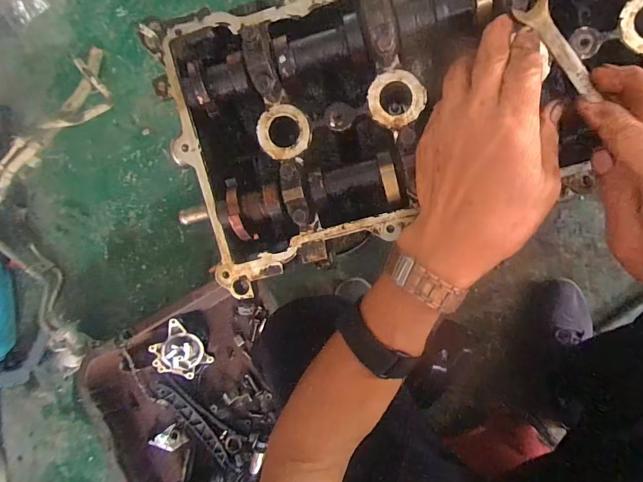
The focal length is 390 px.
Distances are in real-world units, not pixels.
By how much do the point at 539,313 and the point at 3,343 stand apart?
3.462 feet

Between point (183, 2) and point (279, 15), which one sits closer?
point (279, 15)

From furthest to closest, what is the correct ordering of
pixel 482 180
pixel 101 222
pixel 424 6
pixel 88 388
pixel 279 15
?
1. pixel 101 222
2. pixel 88 388
3. pixel 279 15
4. pixel 424 6
5. pixel 482 180

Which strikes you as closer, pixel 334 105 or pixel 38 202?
pixel 334 105

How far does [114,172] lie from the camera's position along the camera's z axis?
2.958 feet

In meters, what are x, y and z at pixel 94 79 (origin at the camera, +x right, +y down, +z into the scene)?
(-0.491, -0.351, 0.877)

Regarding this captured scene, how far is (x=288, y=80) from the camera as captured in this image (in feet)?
0.93

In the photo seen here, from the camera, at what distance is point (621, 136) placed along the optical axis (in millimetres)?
202

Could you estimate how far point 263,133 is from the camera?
0.30m

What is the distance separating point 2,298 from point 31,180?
258mm

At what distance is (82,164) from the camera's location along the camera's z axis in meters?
0.92

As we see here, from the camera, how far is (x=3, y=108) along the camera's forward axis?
921 millimetres

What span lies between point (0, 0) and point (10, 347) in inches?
31.35

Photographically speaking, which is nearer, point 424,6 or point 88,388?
point 424,6

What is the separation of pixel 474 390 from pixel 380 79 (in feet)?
2.09

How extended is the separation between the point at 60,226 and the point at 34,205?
8.1 cm

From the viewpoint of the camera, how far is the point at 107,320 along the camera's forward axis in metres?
0.83

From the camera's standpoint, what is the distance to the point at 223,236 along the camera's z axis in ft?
1.03

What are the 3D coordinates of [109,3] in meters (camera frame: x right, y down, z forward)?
(-0.494, -0.558, 0.941)

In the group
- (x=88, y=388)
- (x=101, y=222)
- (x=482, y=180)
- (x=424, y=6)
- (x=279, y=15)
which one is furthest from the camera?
(x=101, y=222)

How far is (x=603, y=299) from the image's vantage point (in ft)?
2.36

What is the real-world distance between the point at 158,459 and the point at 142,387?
148 mm

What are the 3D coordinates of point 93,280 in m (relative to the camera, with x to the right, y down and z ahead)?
(-0.489, 0.084, 0.869)
